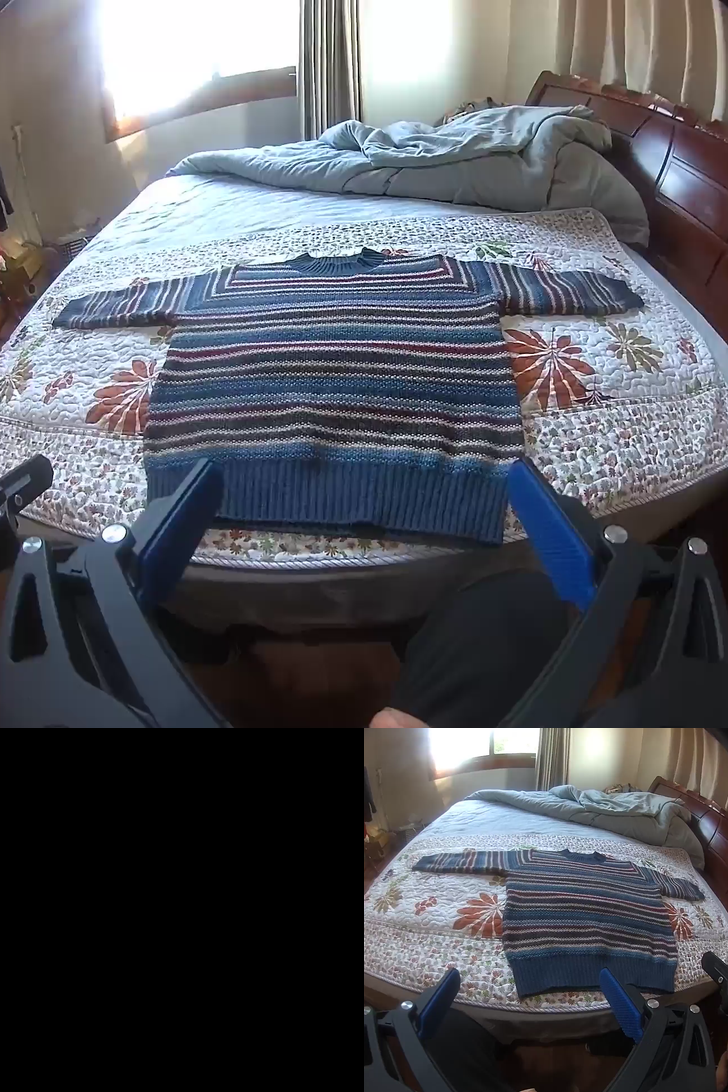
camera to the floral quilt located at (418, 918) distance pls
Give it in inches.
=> 14.8 inches.
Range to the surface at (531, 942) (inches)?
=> 14.9 inches.
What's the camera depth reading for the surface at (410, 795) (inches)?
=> 53.6 inches.
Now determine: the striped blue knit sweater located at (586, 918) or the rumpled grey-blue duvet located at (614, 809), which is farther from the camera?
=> The rumpled grey-blue duvet.
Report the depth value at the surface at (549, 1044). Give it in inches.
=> 22.6 inches.
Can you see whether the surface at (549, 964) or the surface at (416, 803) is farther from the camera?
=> The surface at (416, 803).
